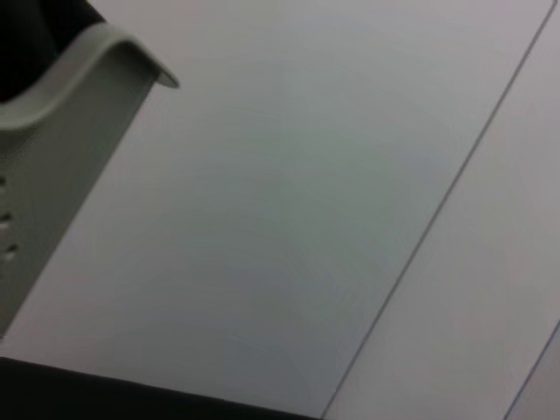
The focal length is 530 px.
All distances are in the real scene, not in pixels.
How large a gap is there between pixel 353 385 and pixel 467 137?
32.9 cm

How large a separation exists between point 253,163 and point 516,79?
0.297 metres

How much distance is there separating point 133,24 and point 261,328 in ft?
1.079

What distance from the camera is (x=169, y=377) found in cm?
55.2

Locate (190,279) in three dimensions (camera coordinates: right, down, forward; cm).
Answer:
(-8.1, 6.5, 51.3)

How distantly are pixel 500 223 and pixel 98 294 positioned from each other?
1.518 ft

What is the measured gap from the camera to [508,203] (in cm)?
63.8

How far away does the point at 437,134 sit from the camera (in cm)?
55.1

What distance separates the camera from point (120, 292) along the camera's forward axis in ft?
1.616

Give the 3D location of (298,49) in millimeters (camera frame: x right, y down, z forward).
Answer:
(21, -141, 463)

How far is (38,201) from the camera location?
0.176 metres

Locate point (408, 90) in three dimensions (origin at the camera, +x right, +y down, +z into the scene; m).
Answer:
(0.129, -0.118, 0.516)

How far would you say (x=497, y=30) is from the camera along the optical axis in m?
0.525

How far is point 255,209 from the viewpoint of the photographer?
1.663 feet

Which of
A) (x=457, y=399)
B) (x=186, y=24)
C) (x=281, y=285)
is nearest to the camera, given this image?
(x=186, y=24)

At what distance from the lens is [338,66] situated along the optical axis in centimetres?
48.1

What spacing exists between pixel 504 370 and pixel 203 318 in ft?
1.563

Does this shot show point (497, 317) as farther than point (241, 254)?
Yes

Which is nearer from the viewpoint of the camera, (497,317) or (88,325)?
(88,325)

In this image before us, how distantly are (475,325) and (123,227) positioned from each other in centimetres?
48.4

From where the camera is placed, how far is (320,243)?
1.822ft

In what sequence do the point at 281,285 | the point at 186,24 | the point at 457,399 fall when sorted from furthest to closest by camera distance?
1. the point at 457,399
2. the point at 281,285
3. the point at 186,24
